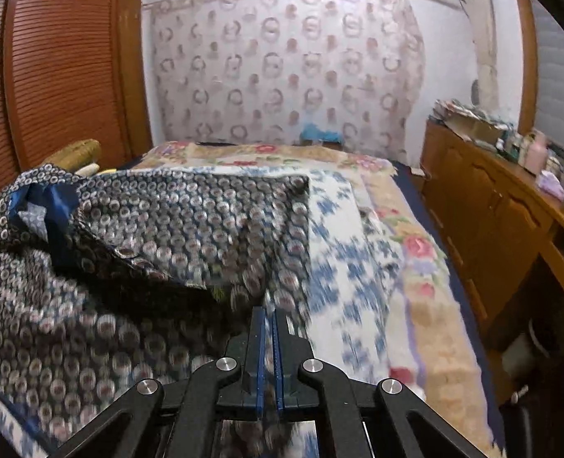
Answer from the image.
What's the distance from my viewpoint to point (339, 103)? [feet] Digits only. 6.0
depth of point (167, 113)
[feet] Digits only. 6.7
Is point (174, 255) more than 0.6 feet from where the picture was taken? Yes
